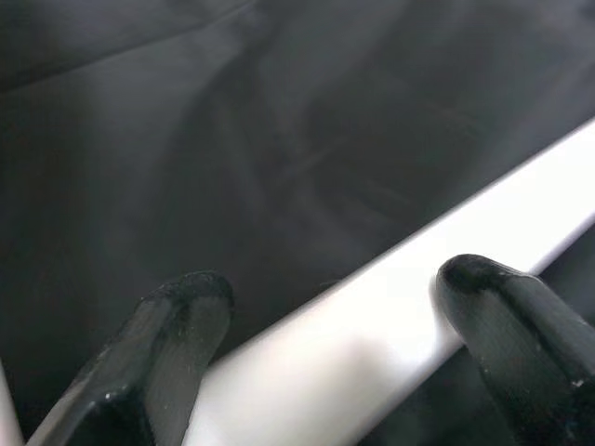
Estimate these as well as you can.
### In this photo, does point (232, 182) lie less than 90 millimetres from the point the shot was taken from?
No

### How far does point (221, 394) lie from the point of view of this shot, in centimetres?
About 9.1 centimetres

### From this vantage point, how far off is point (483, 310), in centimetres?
About 8.2 centimetres

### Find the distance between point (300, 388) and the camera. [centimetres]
About 9.2 centimetres

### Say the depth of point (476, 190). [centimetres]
About 15.8 centimetres

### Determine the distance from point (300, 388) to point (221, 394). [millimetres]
About 19 millimetres

